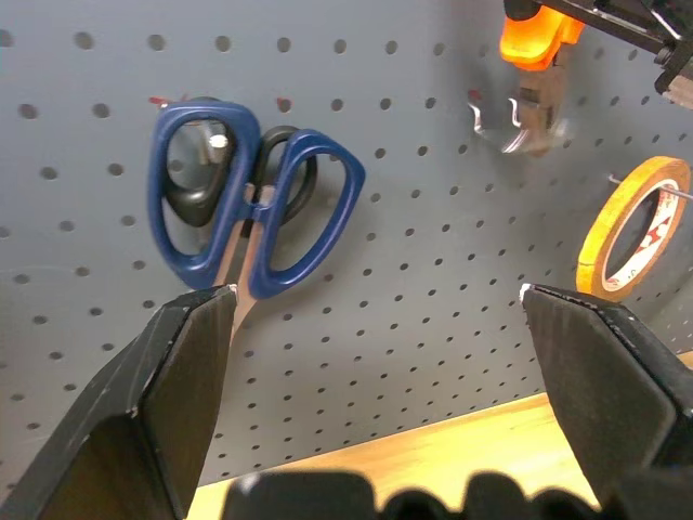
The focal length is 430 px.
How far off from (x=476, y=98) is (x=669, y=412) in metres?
0.185

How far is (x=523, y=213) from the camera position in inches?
10.49

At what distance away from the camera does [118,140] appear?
171mm

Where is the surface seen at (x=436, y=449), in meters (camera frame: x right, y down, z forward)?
(0.073, 0.152, 0.343)

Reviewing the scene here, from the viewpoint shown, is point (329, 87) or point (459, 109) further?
point (459, 109)

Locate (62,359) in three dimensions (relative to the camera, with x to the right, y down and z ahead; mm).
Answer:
(-152, 52, 225)

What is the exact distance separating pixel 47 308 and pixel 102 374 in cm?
17.6

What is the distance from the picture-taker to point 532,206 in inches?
10.45

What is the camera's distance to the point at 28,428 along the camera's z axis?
0.805 ft

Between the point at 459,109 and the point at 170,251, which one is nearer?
the point at 170,251

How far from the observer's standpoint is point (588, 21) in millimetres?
137

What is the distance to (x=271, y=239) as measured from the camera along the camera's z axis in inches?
6.88

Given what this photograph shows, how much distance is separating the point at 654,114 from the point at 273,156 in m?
0.237

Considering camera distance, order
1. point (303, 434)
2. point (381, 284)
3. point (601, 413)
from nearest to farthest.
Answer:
1. point (601, 413)
2. point (381, 284)
3. point (303, 434)

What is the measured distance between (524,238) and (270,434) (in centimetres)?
22.2

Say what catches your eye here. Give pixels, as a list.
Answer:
- bare metal hook (509,126)

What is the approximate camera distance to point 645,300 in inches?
14.43

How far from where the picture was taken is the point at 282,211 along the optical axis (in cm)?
17.0
